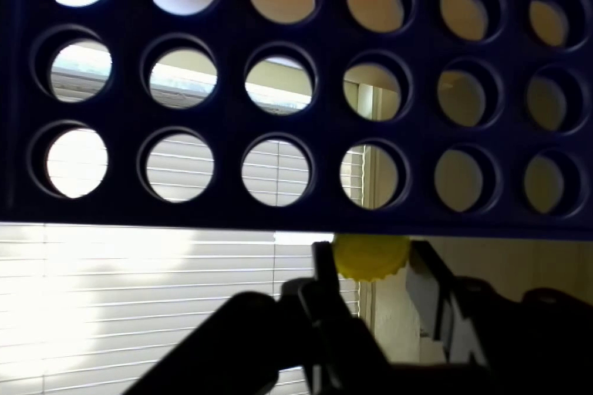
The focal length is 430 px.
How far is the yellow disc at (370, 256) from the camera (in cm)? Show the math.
Actual size ~ 1.8 cm
Endpoints: (370, 281), (371, 234)
Size in pixels = sqrt((371 - 370)**2 + (281 - 234)**2) = 47 px
Distance from the camera = focal length * actual size / size in pixels = 430 * 1.8 / 47 = 16.5 cm
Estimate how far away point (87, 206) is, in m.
0.144
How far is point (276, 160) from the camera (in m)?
0.706
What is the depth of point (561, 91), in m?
0.176
